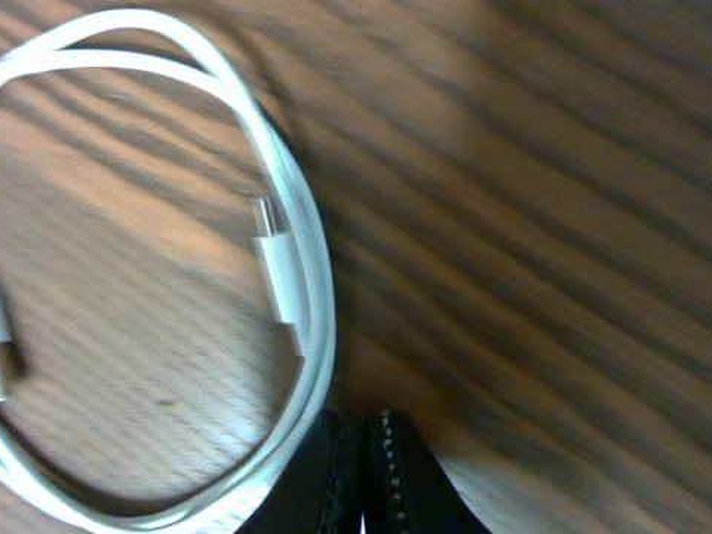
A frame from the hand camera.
<question>Would you say the point at [217, 344] is behind the point at [321, 473], depth-wise, from the camera's view?</question>
<answer>Yes.</answer>
<question>Would you say the point at [2, 503] is behind the point at [330, 134], depth-wise, from the camera's view?</question>
<answer>Yes.</answer>
<question>Would you say the point at [220, 214] is behind the point at [275, 500], depth-wise, from the camera's view?</question>
<answer>Yes.</answer>
<question>what is distance of the point at [79, 215] to the camera
[centimetres] Just the number.</question>
<answer>10.5</answer>
